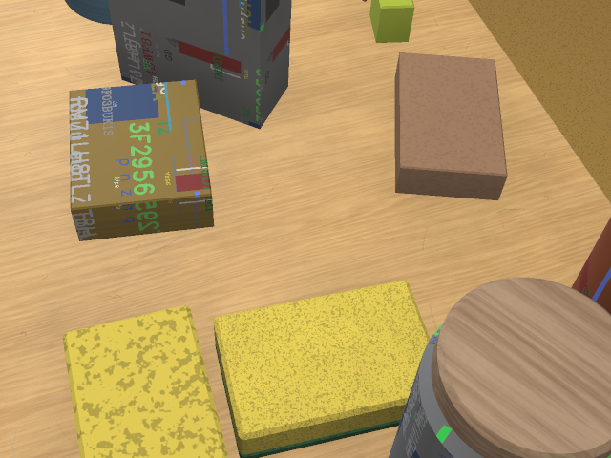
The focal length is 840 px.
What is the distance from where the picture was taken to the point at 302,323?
387mm

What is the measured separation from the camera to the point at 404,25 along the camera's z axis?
20.94 inches

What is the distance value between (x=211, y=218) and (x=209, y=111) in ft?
0.28

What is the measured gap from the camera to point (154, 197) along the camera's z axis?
1.392 feet

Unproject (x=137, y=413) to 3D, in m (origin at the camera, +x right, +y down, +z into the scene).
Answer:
(-0.070, 0.077, 0.353)

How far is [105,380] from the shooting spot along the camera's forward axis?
361 mm

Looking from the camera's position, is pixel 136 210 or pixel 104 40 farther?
pixel 104 40

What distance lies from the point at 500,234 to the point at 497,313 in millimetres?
203

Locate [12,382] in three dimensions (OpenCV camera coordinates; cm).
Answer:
(-13.6, 7.1, 39.1)

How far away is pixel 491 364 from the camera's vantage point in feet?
0.81

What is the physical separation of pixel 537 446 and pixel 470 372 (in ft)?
0.09

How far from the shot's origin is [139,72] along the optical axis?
19.65 inches

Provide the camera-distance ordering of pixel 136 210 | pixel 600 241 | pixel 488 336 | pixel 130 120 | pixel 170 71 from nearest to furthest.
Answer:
pixel 488 336 → pixel 600 241 → pixel 136 210 → pixel 130 120 → pixel 170 71

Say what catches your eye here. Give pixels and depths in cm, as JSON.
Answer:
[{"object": "sponge", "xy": [320, 366], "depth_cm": 37.4}, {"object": "block", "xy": [391, 20], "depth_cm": 52.8}]

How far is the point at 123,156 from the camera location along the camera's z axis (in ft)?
1.44

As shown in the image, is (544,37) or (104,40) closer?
(104,40)

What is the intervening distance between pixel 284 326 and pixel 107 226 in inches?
4.47

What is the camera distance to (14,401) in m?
0.39
